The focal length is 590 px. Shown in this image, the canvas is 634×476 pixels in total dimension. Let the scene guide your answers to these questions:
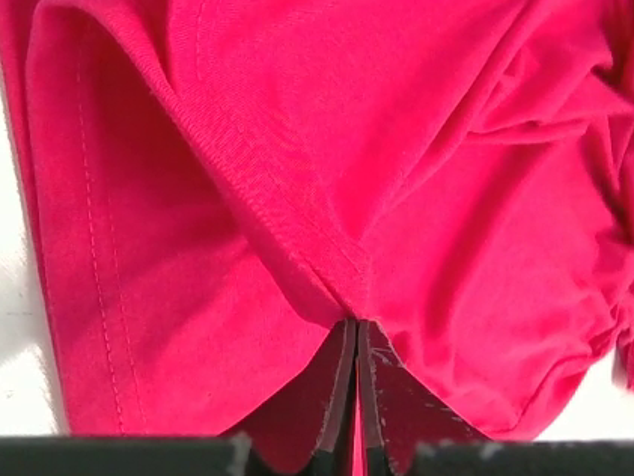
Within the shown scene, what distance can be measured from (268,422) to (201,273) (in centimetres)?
9.0

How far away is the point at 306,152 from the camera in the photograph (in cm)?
17.6

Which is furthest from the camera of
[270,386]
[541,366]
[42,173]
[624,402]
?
[624,402]

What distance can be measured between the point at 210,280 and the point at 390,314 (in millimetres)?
82

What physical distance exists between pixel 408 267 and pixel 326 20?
0.099 meters

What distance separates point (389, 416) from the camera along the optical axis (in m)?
0.083

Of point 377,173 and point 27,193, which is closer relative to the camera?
point 27,193

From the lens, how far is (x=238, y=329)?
0.180 meters

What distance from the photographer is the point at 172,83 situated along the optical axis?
136mm

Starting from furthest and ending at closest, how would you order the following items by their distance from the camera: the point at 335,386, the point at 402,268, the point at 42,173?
the point at 402,268, the point at 42,173, the point at 335,386

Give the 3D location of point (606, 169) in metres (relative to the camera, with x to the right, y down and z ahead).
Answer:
(0.166, -0.039, 0.328)

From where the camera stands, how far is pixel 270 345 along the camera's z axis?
0.621 ft

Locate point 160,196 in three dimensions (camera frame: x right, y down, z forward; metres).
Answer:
(-0.041, -0.011, 0.159)

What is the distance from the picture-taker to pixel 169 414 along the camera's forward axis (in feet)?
0.555

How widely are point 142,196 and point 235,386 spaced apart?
65mm

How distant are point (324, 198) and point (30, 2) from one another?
8.3 centimetres

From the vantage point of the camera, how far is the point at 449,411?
0.086 m

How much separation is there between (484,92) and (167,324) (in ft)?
0.462

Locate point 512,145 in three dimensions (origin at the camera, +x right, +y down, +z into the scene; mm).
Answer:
(90, -42, 266)

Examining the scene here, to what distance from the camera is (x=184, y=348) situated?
168 mm

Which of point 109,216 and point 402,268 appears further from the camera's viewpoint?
point 402,268

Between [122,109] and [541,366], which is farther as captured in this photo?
[541,366]

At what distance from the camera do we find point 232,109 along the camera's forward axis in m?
0.147
